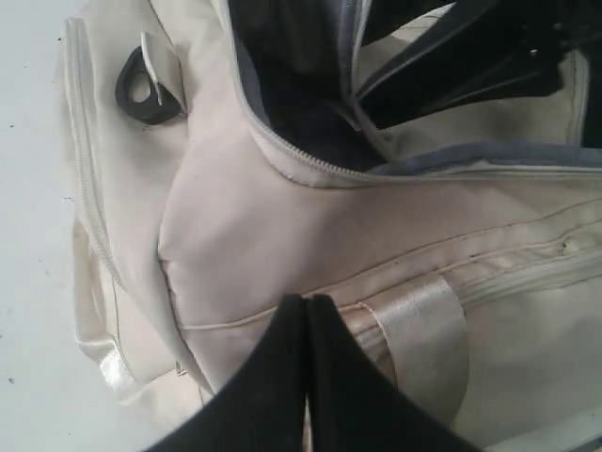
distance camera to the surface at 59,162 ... 39.7 centimetres.
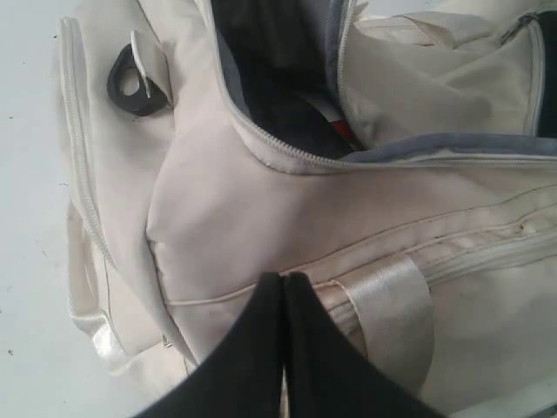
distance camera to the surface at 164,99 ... 20.6 centimetres.
